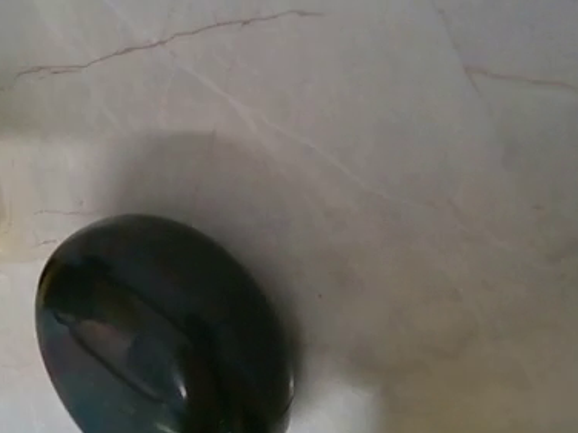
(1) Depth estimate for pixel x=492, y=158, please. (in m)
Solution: 0.071 m
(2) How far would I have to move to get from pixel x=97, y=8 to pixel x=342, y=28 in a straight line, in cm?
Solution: 4.3 cm
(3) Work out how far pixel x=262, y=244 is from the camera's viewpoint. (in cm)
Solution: 9.3 cm
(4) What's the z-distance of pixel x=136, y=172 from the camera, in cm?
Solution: 10.3 cm
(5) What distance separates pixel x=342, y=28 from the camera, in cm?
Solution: 7.5 cm
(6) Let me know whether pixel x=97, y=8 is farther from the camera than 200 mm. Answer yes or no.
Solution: no
